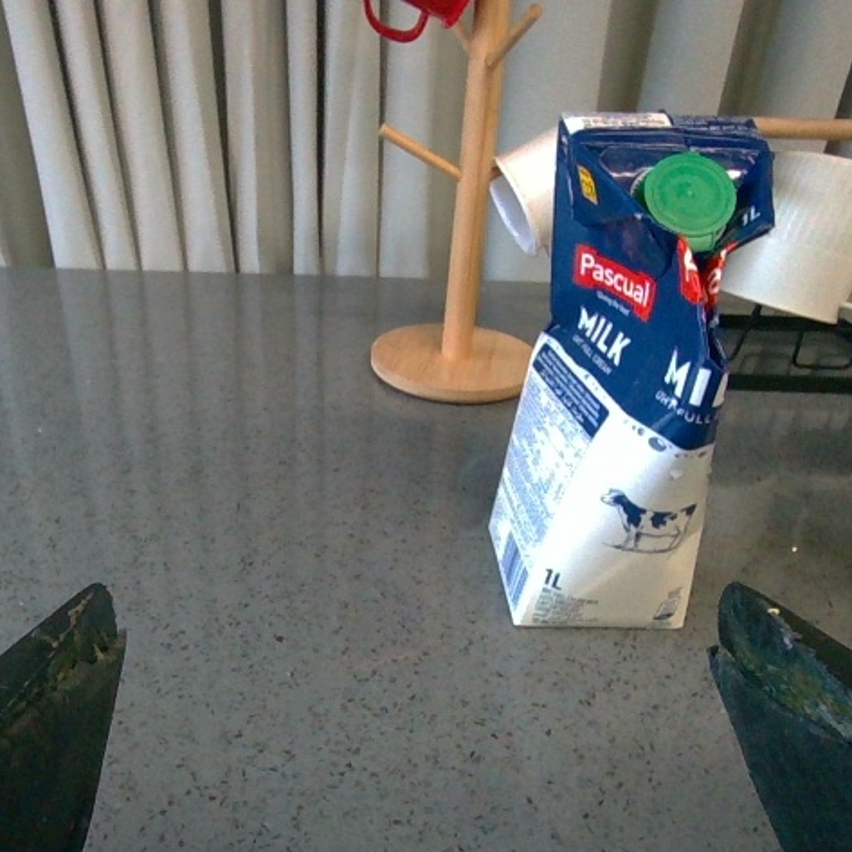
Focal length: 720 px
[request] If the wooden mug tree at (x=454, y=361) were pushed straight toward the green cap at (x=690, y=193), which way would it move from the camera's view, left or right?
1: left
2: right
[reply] 2
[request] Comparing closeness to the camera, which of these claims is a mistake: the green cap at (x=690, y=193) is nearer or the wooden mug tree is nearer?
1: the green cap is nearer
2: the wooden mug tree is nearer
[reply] 2
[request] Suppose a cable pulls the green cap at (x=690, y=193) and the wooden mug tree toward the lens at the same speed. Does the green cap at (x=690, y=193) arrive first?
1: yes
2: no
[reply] 1
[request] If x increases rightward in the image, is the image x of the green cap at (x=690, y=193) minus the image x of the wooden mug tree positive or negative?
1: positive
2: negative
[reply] 1
